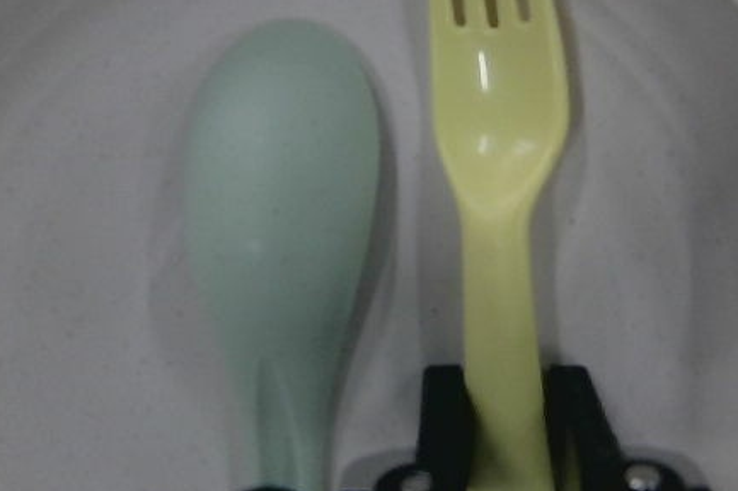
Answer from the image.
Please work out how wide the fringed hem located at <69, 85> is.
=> No fringed hem in view, so I can't say.
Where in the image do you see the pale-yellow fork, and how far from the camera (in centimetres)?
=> <495, 115>, 14.0 centimeters
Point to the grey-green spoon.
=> <282, 198>
